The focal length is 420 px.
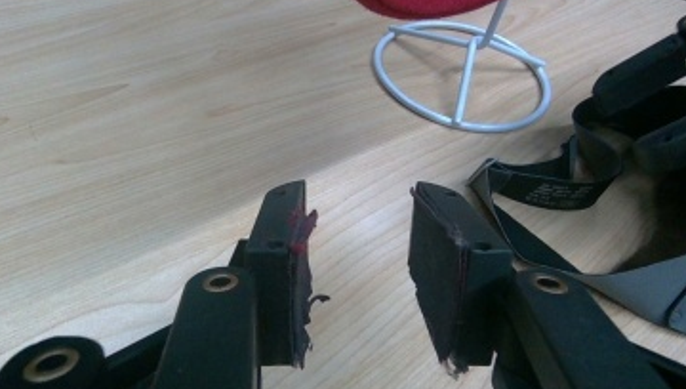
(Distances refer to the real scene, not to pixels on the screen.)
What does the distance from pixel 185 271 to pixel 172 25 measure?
220mm

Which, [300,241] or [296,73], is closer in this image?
[300,241]

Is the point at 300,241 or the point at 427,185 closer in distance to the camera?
the point at 300,241

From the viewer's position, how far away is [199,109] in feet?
0.87

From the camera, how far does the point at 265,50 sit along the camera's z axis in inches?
12.47

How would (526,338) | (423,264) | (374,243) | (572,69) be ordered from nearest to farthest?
(526,338), (423,264), (374,243), (572,69)

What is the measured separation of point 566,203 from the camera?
0.809ft

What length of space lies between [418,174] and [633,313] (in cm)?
13.1

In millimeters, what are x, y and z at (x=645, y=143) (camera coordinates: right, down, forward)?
(132, -22, 187)

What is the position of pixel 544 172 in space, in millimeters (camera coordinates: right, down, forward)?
(117, -13, 248)

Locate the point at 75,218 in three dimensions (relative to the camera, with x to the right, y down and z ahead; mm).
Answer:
(-137, 12, 204)

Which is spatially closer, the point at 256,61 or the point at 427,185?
the point at 427,185

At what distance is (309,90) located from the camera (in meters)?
0.29

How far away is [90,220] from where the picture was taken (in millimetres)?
205

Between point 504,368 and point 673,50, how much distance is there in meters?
0.20

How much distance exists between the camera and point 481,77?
0.33 m

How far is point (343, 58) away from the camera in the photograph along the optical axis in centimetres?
32.4

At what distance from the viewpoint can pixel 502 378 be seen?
7.5 cm

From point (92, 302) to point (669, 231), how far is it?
31.7 centimetres

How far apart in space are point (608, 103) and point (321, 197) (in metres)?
0.16

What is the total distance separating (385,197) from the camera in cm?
24.0

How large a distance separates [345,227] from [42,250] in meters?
0.15

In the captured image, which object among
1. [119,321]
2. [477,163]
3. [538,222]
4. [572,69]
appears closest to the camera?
[119,321]
